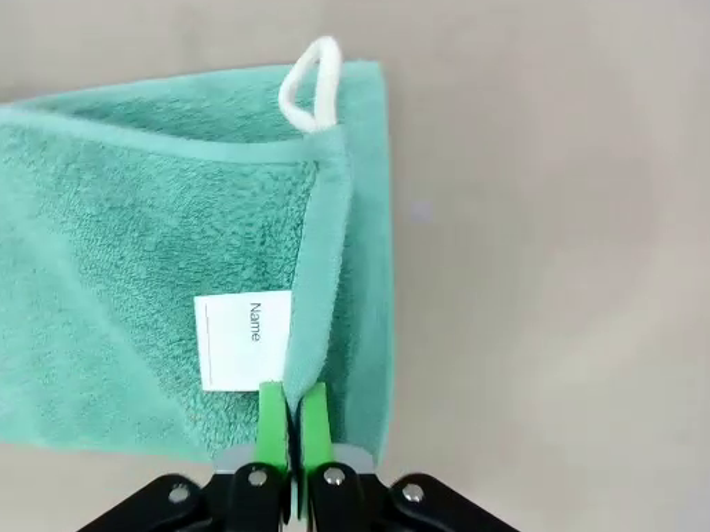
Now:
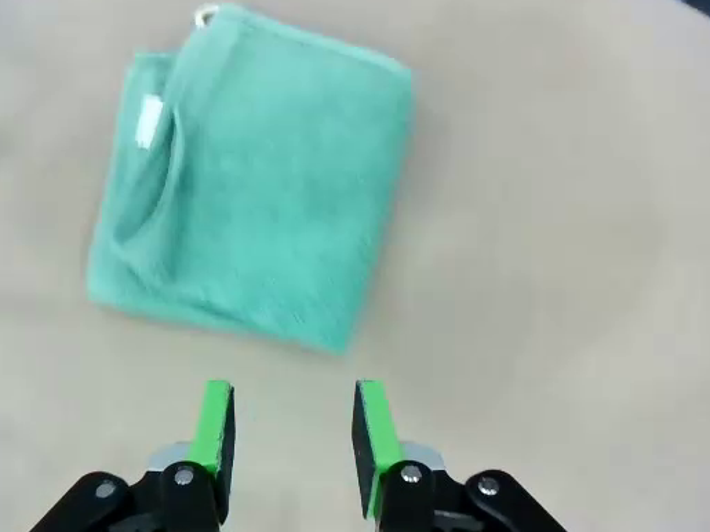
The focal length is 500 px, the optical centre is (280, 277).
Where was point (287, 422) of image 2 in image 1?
[42, 515]
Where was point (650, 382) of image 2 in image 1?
[523, 416]
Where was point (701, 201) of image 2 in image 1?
[574, 133]
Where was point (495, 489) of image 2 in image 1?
on the gripper
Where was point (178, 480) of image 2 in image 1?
on the gripper
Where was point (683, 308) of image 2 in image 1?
[564, 304]
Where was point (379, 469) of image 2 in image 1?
on the gripper
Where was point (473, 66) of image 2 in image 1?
[115, 33]
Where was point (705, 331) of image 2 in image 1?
[612, 327]
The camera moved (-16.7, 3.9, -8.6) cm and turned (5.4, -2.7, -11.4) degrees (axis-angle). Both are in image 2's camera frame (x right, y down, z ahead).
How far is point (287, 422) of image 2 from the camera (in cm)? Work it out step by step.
In image 1: (42, 515)
Lens distortion: too large to triangulate
Depth by eye ≈ 33.8 cm
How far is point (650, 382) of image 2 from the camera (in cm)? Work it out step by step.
In image 1: (523, 416)
Lens distortion: too large to triangulate
Depth by eye ≈ 30.8 cm
